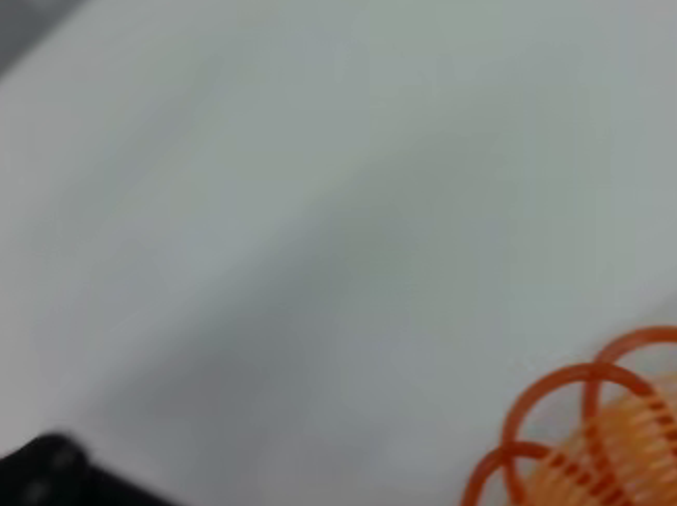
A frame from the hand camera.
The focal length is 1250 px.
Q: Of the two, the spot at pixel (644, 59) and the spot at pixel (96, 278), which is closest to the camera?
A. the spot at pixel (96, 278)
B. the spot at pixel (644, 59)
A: B
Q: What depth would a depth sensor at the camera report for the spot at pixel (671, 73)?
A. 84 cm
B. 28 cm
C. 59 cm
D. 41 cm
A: D
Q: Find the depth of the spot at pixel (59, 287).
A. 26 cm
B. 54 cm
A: B
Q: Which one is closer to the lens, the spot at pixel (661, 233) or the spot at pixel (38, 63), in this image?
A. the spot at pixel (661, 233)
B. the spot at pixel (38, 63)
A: A
